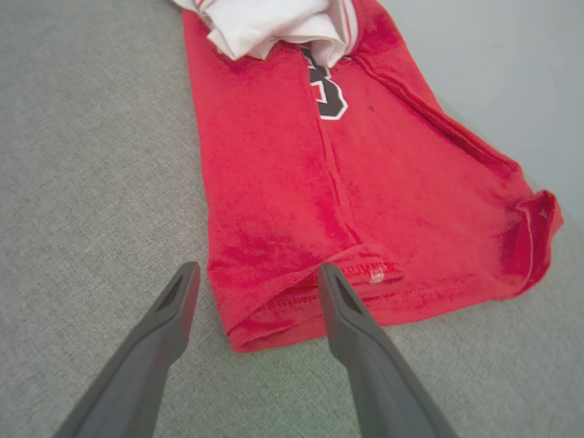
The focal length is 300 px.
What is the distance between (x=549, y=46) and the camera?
15.68 inches

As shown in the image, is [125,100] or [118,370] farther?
[125,100]

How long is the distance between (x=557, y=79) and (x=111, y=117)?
1.672 feet

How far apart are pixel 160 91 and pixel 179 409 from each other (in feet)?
0.61

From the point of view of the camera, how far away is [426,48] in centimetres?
47.9

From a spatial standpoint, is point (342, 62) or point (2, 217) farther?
point (342, 62)

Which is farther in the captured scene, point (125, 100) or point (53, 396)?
point (125, 100)

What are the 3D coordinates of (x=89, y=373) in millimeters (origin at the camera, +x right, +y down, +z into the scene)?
(-90, 69, 118)

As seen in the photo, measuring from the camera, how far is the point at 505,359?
17.8cm

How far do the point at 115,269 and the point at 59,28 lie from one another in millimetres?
186

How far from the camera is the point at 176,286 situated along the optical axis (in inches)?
3.52

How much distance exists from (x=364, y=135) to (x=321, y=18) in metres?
0.09

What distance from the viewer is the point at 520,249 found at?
0.21 metres

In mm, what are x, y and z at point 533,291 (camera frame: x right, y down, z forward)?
(159, 48, 210)

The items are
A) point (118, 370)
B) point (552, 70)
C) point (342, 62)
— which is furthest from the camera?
point (552, 70)

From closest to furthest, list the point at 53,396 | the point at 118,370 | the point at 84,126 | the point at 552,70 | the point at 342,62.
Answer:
the point at 118,370, the point at 53,396, the point at 84,126, the point at 342,62, the point at 552,70

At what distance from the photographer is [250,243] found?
0.506 ft

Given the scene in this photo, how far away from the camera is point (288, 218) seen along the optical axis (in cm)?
16.4

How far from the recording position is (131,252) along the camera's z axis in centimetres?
14.4

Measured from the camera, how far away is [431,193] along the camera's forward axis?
0.717 feet

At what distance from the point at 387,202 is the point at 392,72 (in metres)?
0.12

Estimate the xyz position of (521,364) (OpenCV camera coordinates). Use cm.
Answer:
(13.3, 8.5, 18.0)

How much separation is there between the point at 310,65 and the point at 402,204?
4.96 inches
